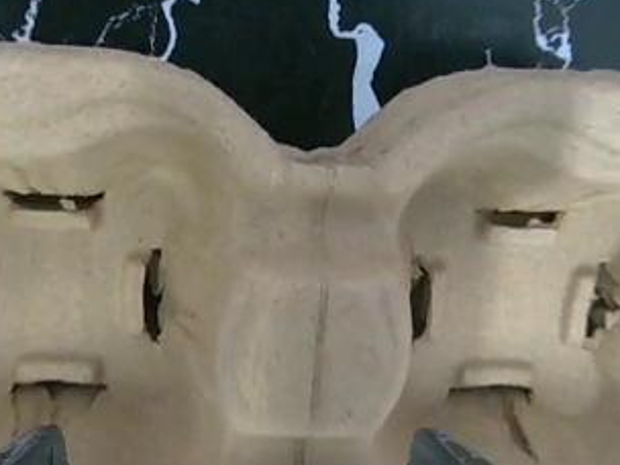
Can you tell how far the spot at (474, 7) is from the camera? about 212 millimetres
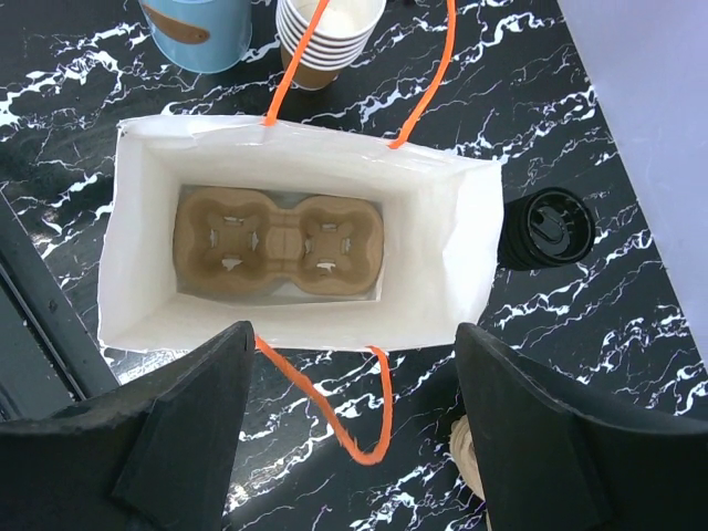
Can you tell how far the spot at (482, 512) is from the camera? about 569 millimetres
